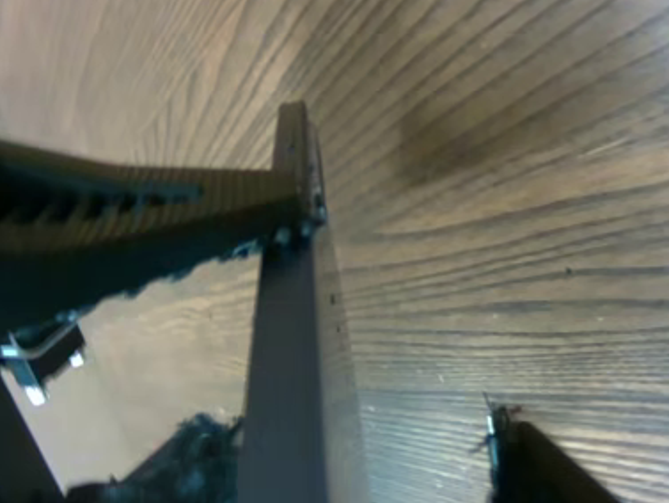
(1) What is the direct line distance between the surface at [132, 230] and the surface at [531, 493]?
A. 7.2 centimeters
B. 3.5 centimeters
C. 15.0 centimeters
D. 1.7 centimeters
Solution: A.
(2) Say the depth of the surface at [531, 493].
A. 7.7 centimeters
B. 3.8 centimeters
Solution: A.
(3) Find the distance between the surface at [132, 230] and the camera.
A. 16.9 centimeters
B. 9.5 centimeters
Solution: B.
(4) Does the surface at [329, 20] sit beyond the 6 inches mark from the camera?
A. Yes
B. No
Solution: A.
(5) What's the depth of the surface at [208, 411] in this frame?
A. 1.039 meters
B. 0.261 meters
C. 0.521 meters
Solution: C.
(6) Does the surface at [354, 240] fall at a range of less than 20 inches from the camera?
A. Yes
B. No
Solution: A.
